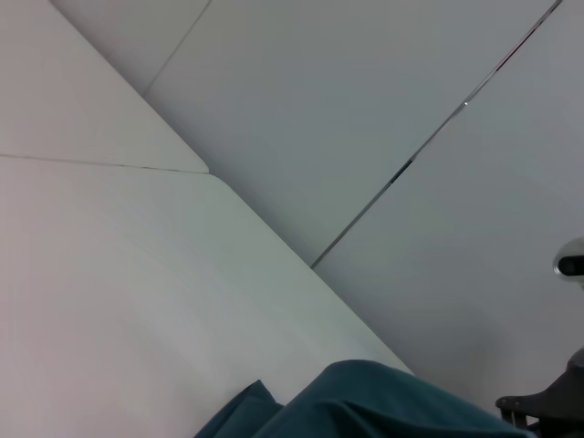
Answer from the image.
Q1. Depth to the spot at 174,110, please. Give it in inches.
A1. About 35.2in

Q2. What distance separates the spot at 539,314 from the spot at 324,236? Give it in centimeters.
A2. About 30.4cm

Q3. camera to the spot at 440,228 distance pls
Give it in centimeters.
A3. About 76.3cm

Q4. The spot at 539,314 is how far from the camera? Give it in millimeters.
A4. About 727mm

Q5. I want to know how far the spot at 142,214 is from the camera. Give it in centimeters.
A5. About 56.2cm

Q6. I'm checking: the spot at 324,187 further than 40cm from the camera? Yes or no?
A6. Yes

